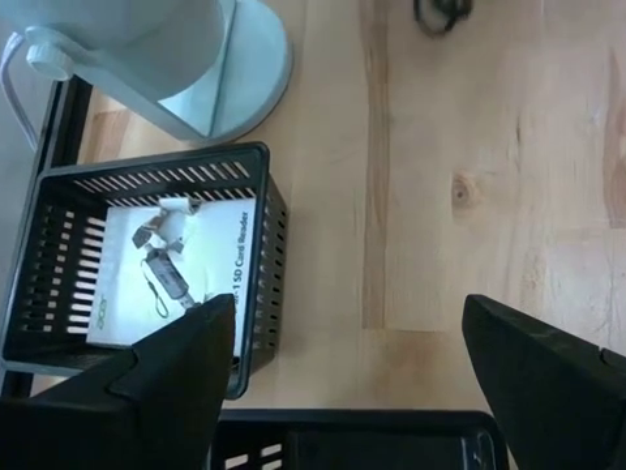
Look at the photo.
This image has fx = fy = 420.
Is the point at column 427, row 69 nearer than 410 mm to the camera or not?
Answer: Yes.
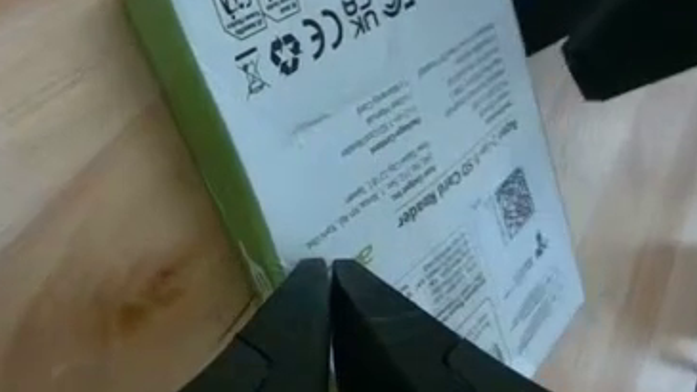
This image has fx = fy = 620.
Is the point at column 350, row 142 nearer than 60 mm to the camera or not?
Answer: No.
